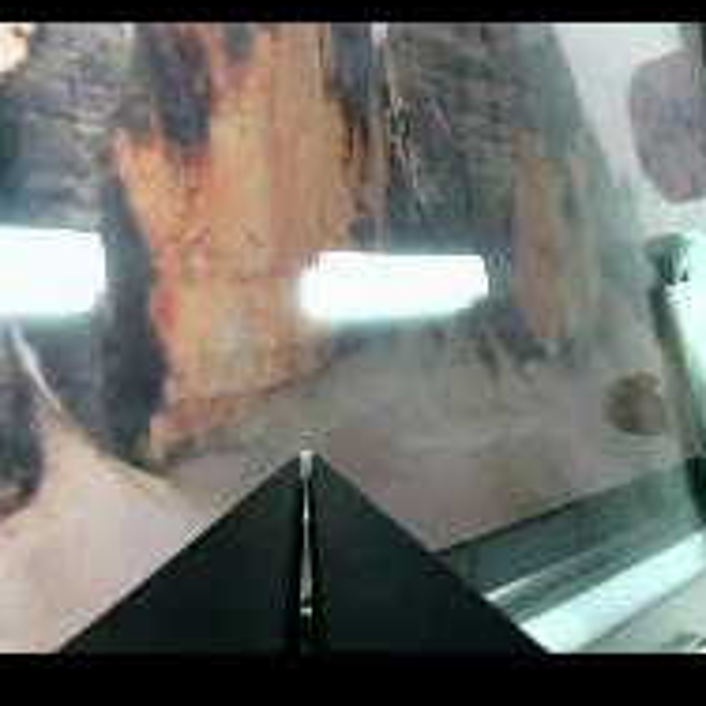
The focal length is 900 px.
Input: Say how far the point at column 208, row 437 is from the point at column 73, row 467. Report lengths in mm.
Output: 81 millimeters
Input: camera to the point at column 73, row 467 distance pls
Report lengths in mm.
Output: 406 millimeters
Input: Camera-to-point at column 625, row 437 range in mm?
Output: 837 millimeters
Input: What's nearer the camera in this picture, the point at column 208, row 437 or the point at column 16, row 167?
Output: the point at column 16, row 167
